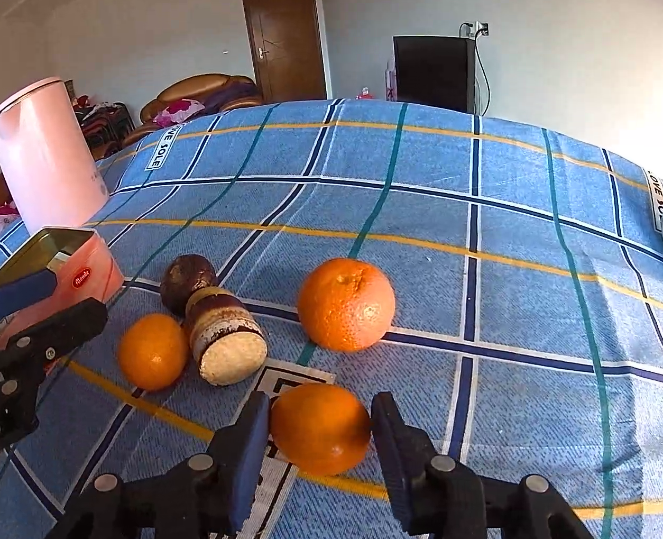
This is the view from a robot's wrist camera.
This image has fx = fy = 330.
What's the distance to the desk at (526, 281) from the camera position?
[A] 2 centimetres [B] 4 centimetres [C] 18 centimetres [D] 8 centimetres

C

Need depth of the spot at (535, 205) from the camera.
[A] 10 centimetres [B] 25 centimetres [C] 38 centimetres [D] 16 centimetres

B

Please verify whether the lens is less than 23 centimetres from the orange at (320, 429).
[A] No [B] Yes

B

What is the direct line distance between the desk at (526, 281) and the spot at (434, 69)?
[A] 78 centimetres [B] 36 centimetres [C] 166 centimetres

C

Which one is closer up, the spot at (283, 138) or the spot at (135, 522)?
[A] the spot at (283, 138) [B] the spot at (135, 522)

B

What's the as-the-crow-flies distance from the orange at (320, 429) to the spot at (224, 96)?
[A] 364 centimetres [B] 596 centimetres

A

